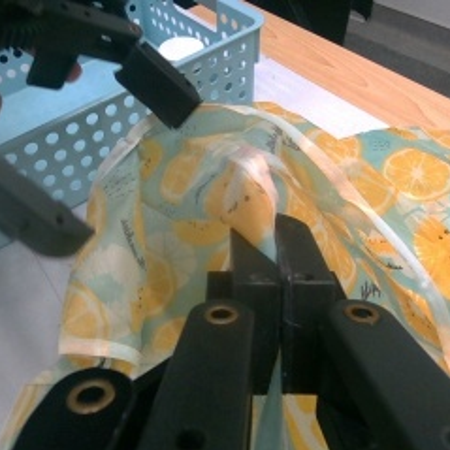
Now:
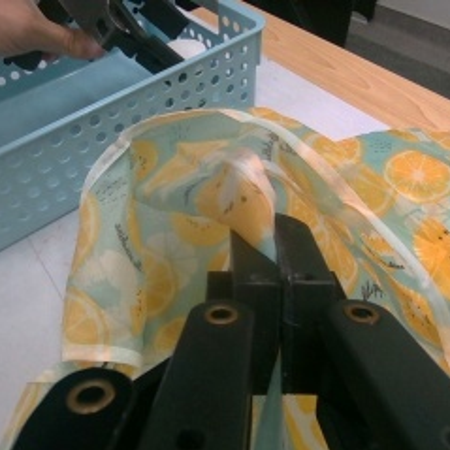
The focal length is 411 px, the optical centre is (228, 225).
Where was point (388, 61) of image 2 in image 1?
[386, 59]
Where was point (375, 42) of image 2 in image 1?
[373, 40]
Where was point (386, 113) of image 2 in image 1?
[385, 112]
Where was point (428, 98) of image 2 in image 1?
[427, 96]
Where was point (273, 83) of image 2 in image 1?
[272, 81]
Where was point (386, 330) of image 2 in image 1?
on the gripper
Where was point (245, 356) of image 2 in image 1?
on the gripper
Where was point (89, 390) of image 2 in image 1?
on the gripper
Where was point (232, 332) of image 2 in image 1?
on the gripper
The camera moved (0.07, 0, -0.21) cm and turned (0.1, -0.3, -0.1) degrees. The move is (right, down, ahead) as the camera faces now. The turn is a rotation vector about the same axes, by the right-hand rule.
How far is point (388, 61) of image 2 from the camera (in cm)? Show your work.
In image 1: (386, 59)
Lens distortion: small
Without the rotation = (386, 59) rotated by (-0.1, 0.3, 0.1) degrees = (389, 60)
Parallax in x = 389 - 388 = 1 px, too small to triangulate
Depth by eye: about 157.1 cm
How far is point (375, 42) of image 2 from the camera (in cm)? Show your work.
In image 1: (373, 40)
Lens distortion: small
Without the rotation = (373, 40) rotated by (-0.1, 0.3, 0.1) degrees = (376, 41)
Parallax in x = 376 - 375 = 1 px, too small to triangulate
Depth by eye: about 165.9 cm
